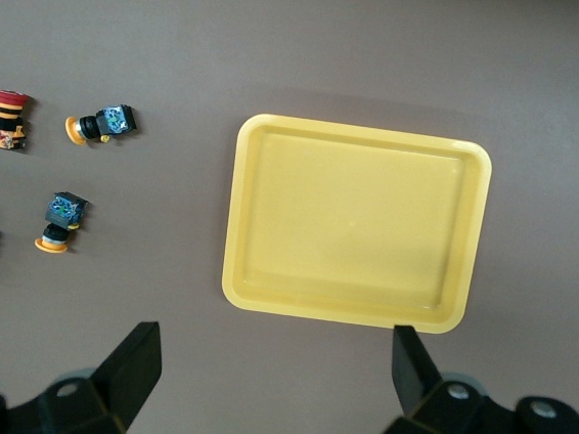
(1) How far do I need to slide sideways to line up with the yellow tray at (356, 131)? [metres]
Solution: Right: 0.077 metres
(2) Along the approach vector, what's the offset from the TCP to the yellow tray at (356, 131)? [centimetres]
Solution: Roughly 36.0 centimetres
